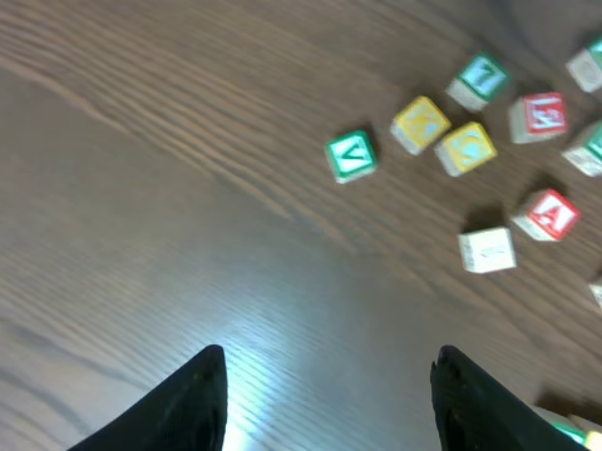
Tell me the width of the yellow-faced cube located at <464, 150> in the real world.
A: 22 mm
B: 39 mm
B: 39 mm
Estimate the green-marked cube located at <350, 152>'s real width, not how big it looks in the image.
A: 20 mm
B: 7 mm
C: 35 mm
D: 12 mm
C: 35 mm
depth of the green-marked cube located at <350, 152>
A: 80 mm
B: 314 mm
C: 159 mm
B: 314 mm
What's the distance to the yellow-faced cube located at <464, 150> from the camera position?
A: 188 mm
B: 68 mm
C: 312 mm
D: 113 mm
C: 312 mm
